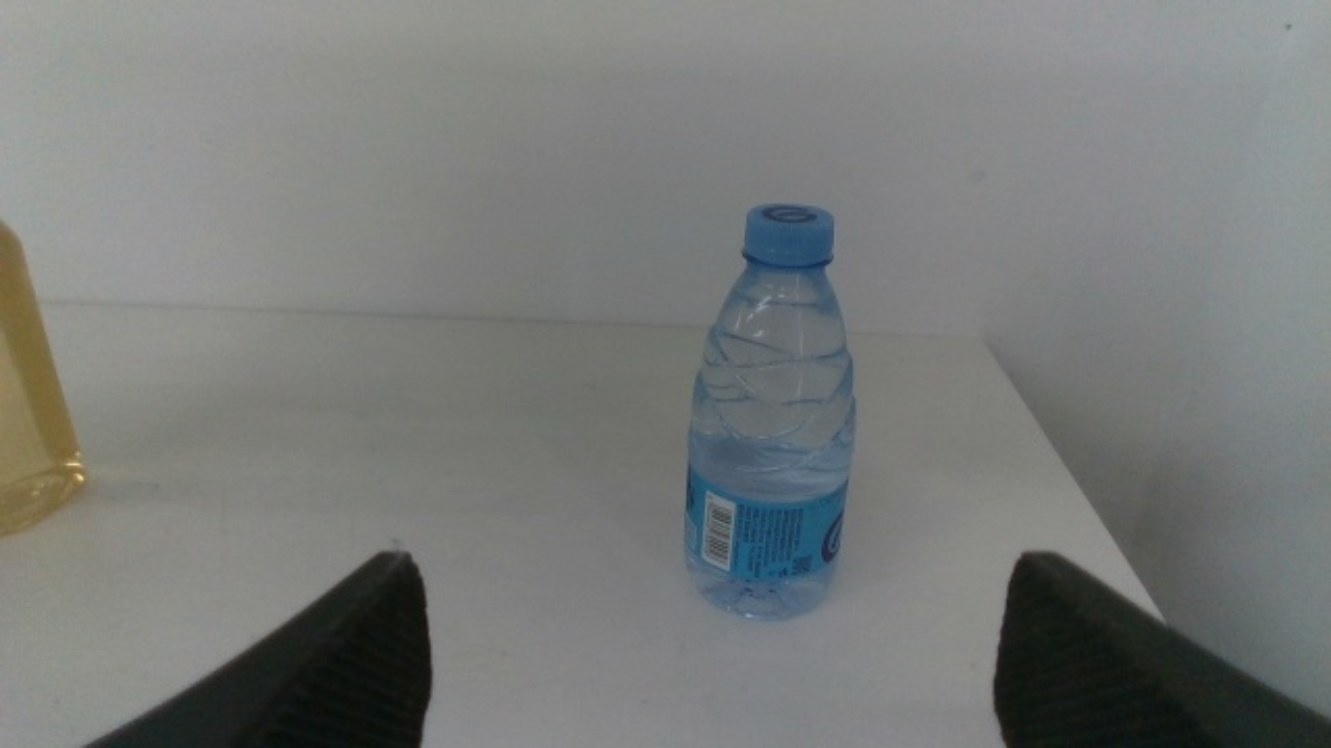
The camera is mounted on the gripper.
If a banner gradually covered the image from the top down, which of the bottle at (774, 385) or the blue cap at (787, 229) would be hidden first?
the blue cap
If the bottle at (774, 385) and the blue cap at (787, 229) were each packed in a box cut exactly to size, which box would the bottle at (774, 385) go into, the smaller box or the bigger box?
the bigger box
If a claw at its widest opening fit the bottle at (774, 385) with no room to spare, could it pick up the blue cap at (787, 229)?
yes
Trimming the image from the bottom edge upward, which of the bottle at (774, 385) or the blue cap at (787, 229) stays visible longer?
the blue cap
